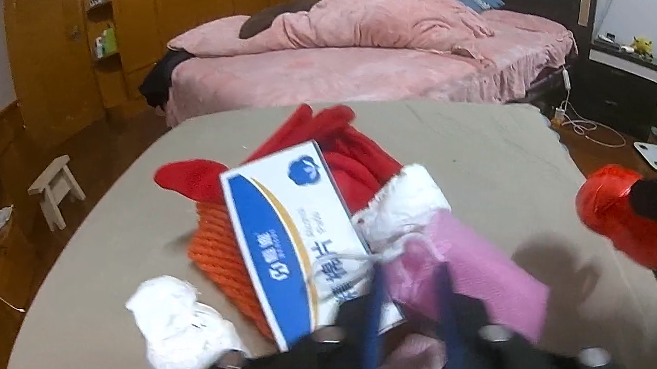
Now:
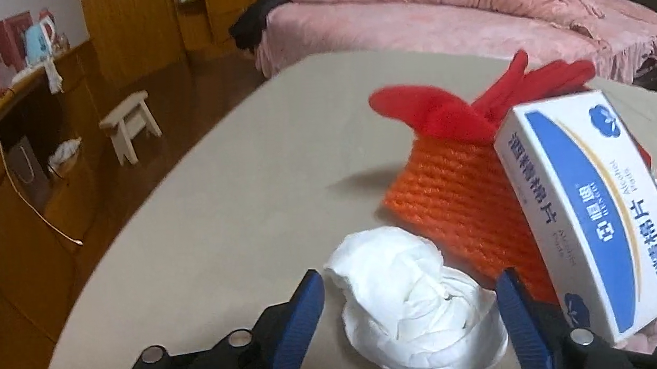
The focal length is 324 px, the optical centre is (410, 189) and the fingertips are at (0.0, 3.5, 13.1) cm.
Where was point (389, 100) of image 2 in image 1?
[166, 175]
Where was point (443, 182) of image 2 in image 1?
[218, 236]
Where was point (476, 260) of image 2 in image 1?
[234, 298]
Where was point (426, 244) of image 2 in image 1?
[187, 287]
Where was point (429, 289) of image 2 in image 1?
[183, 320]
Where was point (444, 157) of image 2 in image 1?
[213, 216]
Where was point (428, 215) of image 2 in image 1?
[211, 263]
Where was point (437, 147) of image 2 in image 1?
[207, 209]
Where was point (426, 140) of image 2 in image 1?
[200, 204]
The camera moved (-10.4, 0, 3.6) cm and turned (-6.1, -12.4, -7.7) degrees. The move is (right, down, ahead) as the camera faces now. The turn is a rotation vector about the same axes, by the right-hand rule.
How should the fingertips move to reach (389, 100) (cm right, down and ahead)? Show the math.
Match in image 1: (166, 175)
Lens distortion: too large to triangulate
Depth by eye ≈ 15.7 cm
Right of the camera = (x − centre x) × depth / focal length = (389 − 410) × 15.7 / 324 = -1.0 cm
Down from the camera = (y − centre y) × depth / focal length = (100 − 189) × 15.7 / 324 = -4.3 cm
From the fingertips = (right, down, depth) − fingertips = (-1.0, -4.3, 15.7) − (0.0, 3.5, 13.1) = (-1.0, -7.8, 2.6) cm
Is that point where the fingertips would close? no
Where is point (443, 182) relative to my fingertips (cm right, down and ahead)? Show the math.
Match in image 1: (218, 236)
Lens distortion: too large to triangulate
Depth by eye ≈ 17.6 cm
Right of the camera = (x − centre x) × depth / focal length = (443 − 410) × 17.6 / 324 = 1.8 cm
Down from the camera = (y − centre y) × depth / focal length = (182 − 189) × 17.6 / 324 = -0.4 cm
From the fingertips = (right, down, depth) − fingertips = (1.8, -0.4, 17.6) − (0.0, 3.5, 13.1) = (1.8, -3.9, 4.5) cm
Is that point where the fingertips would close? no
